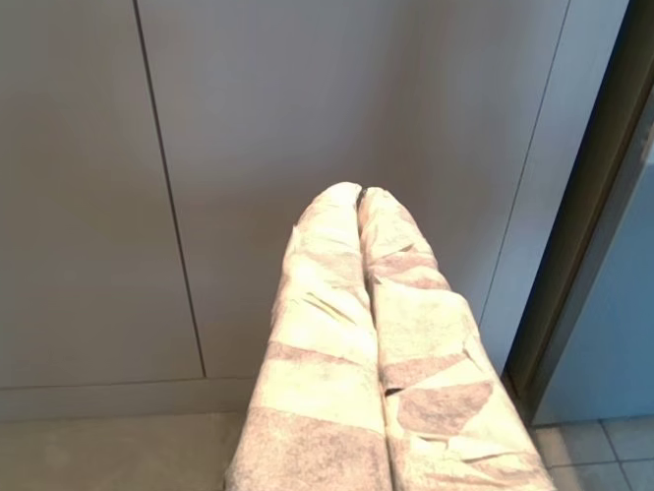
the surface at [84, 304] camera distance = 94.1 centimetres.
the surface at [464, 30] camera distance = 71.3 centimetres.
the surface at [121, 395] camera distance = 110.9 centimetres.
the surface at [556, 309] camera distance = 100.7 centimetres.
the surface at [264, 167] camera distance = 80.8 centimetres.
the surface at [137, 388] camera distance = 110.2 centimetres.
